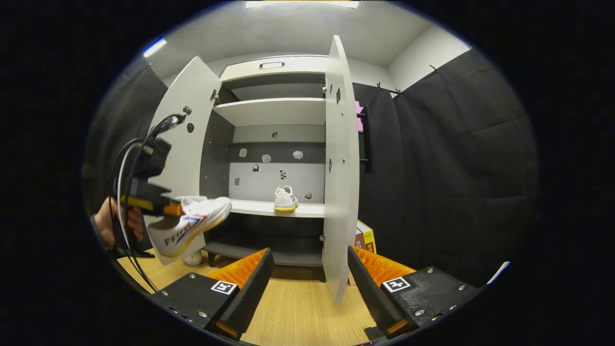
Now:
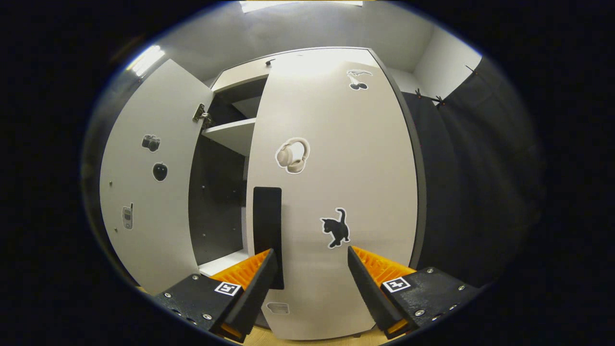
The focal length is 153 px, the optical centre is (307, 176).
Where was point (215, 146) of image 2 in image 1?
[218, 117]
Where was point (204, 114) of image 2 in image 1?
[216, 96]
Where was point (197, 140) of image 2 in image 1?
[211, 112]
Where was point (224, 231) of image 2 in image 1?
[217, 178]
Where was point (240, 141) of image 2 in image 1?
[236, 115]
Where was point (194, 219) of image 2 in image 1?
[202, 164]
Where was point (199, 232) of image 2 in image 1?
[203, 174]
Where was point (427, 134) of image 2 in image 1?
[377, 118]
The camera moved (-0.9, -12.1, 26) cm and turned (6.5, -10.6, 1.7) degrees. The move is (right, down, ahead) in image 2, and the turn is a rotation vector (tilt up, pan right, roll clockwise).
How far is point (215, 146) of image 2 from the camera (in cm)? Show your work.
Same point in image 1: (218, 117)
Lens distortion: too large to triangulate
Estimated depth ≈ 42.4 cm
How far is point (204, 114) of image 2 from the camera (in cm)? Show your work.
Same point in image 1: (216, 96)
Lens distortion: too large to triangulate
Estimated depth ≈ 33.4 cm
